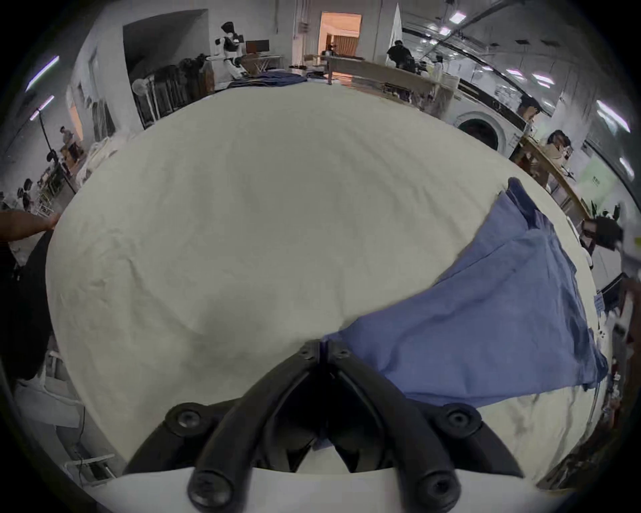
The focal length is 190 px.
How far off is the surface at column 344, row 117 from whoever took this picture (centimeters)? -> 33 centimeters.
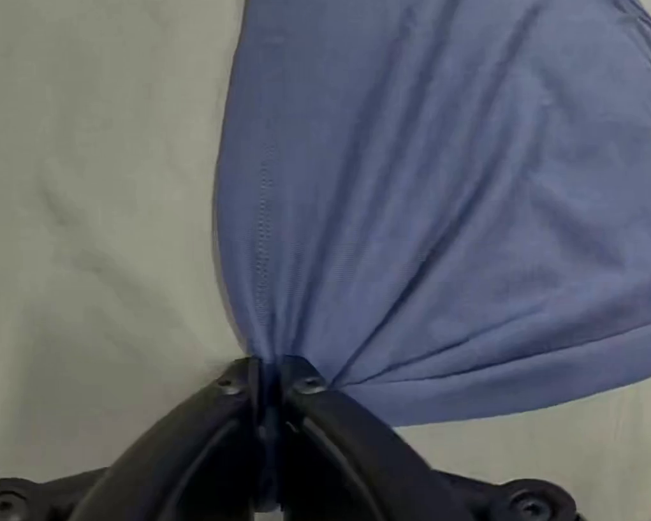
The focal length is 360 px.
How far off is the surface at column 382, row 33 from whoever took this picture (centimeters)? -> 18 centimeters.
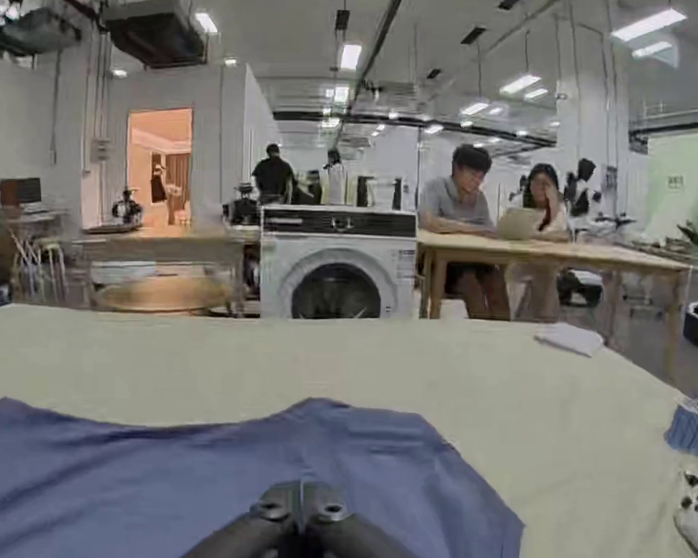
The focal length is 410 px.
How far off is the surface at column 73, row 96 from whoever took this picture (centimeters)? -> 479 centimeters.
